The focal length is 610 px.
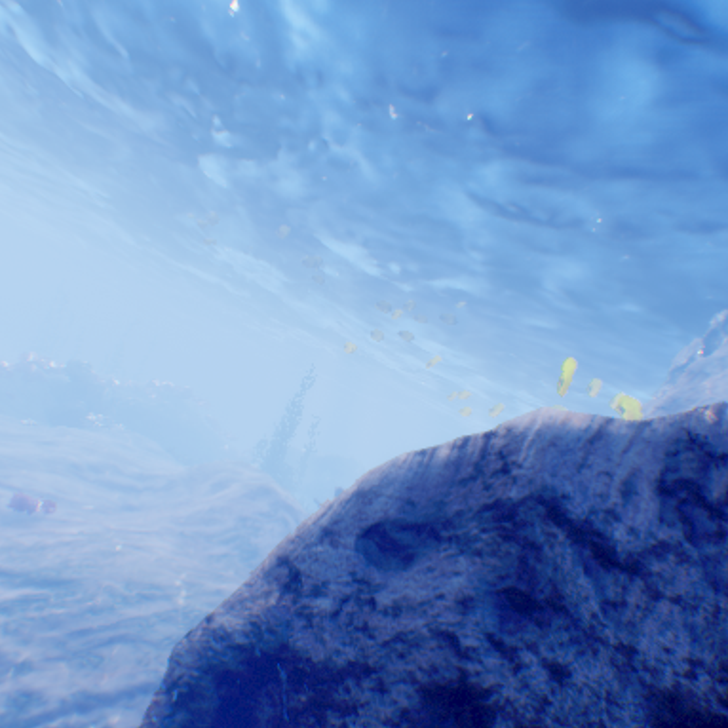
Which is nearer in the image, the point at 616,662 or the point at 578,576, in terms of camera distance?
the point at 616,662

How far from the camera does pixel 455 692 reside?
4.06m

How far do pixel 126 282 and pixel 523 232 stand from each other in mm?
67166

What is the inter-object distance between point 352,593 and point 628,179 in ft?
35.8

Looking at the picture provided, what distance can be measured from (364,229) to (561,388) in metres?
14.2

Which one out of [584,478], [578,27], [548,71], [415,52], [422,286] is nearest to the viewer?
[584,478]

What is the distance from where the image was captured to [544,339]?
25531 mm

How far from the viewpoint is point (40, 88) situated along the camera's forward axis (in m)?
21.5

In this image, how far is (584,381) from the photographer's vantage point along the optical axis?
29.4 meters

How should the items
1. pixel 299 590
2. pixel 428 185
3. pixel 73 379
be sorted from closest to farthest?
1. pixel 299 590
2. pixel 428 185
3. pixel 73 379

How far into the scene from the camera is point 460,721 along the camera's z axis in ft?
12.9

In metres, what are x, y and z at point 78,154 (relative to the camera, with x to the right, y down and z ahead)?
(-13.20, -9.63, 27.80)

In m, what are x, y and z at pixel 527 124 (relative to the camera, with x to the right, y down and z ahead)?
(3.21, -4.73, 12.22)

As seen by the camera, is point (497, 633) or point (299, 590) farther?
point (299, 590)

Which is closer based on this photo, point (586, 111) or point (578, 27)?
point (578, 27)

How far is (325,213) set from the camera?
21.8m

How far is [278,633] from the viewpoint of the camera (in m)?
5.30

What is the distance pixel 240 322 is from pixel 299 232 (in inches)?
1610

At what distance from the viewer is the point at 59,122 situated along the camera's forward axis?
2436 cm

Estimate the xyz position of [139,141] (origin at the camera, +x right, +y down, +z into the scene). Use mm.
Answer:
(-8424, -8299, 22604)

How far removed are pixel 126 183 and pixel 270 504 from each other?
752 inches

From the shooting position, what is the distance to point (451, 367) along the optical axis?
131ft

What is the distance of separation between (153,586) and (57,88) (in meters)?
17.9
